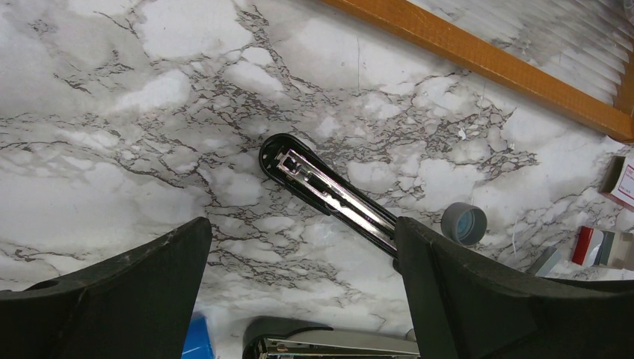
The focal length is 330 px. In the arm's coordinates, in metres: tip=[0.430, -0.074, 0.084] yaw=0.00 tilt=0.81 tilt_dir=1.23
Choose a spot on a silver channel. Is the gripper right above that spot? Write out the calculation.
Silver channel: at (306, 170)
Where the gripper would land: (273, 200)
Offset right in the picture ~ 0.018 m
Offset up in the picture ~ 0.020 m
Picture right, in the arm's axes = (cos(yaw), sin(yaw)) = (cos(0.00), sin(0.00)) = (1.000, 0.000)
Picture up, in the arm's axes = (-sin(yaw), cos(yaw)) = (0.000, 1.000)
Move = offset right * picture right + offset up * picture up = 0.018 * (1.000, 0.000) + 0.020 * (0.000, 1.000) = (0.018, 0.020) m
New position = tip + move = (0.430, -0.074) + (0.018, 0.020) = (0.448, -0.054) m
Length of the move = sqrt(0.018**2 + 0.020**2) = 0.027 m
Lined up (within 0.02 m)? 0.027 >= 0.02, so no
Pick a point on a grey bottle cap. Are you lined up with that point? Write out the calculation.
Grey bottle cap: at (463, 222)
Where the gripper would land: (273, 200)
Offset right in the picture ~ 0.146 m
Offset up in the picture ~ -0.024 m
Picture right, in the arm's axes = (cos(yaw), sin(yaw)) = (cos(0.00), sin(0.00)) = (1.000, 0.000)
Picture up, in the arm's axes = (-sin(yaw), cos(yaw)) = (0.000, 1.000)
Move = offset right * picture right + offset up * picture up = 0.146 * (1.000, 0.000) + (-0.024) * (0.000, 1.000) = (0.146, -0.024) m
New position = tip + move = (0.430, -0.074) + (0.146, -0.024) = (0.576, -0.098) m
Length of the move = sqrt(0.146**2 + (-0.024)**2) = 0.148 m
Lined up (within 0.02 m)? 0.148 >= 0.02, so no
